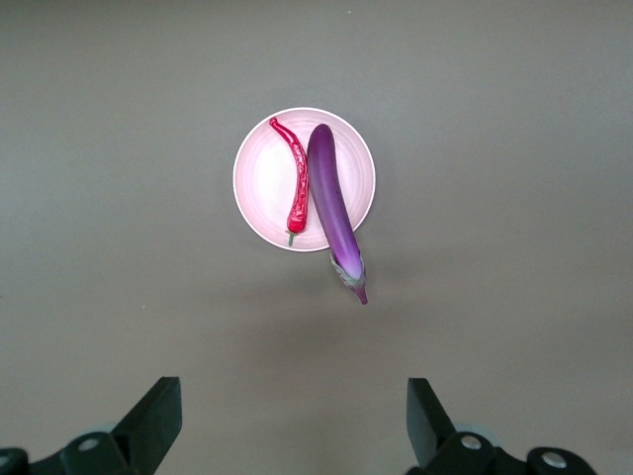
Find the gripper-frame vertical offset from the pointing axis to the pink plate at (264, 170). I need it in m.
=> Up by 0.129 m
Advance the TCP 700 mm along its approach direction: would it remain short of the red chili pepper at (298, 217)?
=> No
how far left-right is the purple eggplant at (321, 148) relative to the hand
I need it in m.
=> Right by 0.013 m
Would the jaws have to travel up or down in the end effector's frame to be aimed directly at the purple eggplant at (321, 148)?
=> Up
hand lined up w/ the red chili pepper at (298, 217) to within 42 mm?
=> No
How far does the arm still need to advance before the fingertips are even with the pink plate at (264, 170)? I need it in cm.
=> 39.2 cm
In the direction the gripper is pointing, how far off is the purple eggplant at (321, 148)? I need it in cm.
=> 35.3 cm
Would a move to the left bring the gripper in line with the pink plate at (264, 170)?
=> Yes
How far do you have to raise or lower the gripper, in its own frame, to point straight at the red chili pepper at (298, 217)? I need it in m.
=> Up by 0.064 m
